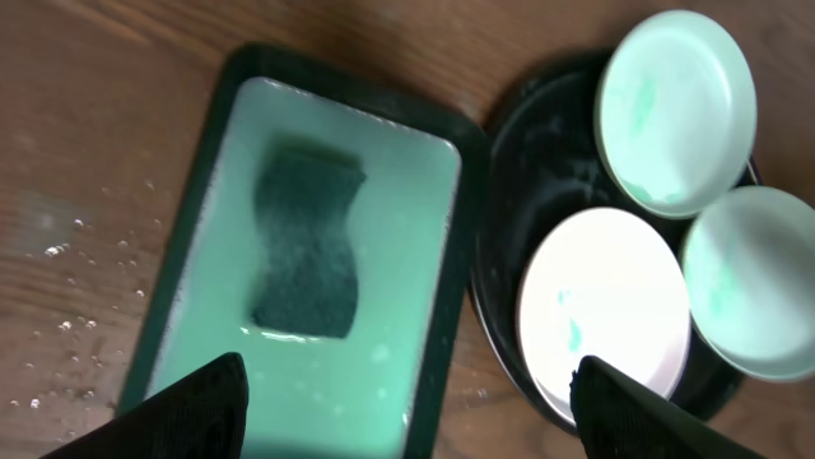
### Is the sponge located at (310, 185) left or right of the robot hand? Tell me briefly.
The sponge? left.

### Would a 300mm advance of the TCP along its approach vector fall short of the sponge?
Nope.

